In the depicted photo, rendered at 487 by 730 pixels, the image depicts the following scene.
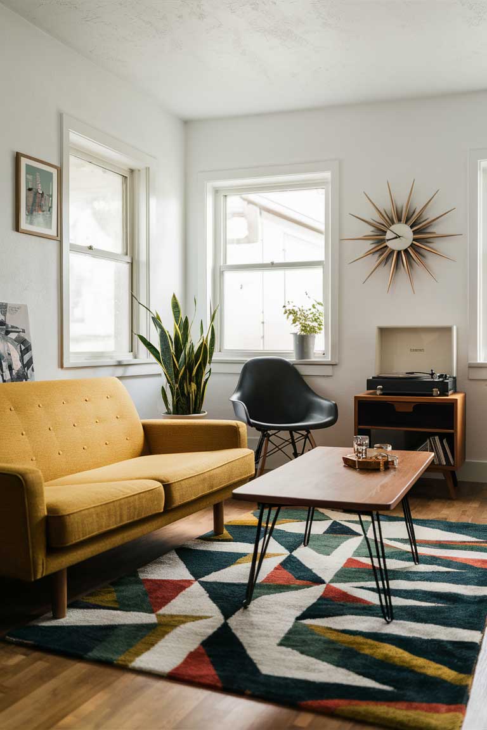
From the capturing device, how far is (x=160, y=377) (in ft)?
16.8

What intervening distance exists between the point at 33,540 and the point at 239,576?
932 millimetres

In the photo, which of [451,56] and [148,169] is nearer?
[451,56]

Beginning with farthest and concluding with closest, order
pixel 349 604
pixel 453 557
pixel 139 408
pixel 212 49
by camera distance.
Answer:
pixel 139 408 → pixel 212 49 → pixel 453 557 → pixel 349 604

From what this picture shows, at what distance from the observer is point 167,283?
17.2 ft

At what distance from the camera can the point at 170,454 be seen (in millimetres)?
3549

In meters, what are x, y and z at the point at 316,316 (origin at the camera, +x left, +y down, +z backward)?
(-0.55, -0.37, -5.22)

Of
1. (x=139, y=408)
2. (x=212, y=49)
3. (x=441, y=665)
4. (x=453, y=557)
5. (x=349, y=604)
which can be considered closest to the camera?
(x=441, y=665)

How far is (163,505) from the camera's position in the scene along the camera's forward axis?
279cm

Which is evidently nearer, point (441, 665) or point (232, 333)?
point (441, 665)

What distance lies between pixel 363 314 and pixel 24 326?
246 centimetres

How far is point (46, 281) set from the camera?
3.85 m

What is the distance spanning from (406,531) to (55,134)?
9.51 ft

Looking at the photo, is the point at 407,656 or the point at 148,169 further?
the point at 148,169

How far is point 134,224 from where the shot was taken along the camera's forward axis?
4914mm

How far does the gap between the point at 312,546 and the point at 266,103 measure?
3.26m

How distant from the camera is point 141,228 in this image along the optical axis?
4.92m

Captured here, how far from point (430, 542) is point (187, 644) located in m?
1.58

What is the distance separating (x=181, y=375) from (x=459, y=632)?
2.78 m

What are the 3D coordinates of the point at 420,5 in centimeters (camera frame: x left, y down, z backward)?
(-91, -185, -354)

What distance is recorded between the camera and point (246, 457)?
11.4 feet

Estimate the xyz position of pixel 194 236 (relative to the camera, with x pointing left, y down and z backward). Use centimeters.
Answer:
(39, -102, -548)

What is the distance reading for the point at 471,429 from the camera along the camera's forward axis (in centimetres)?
477
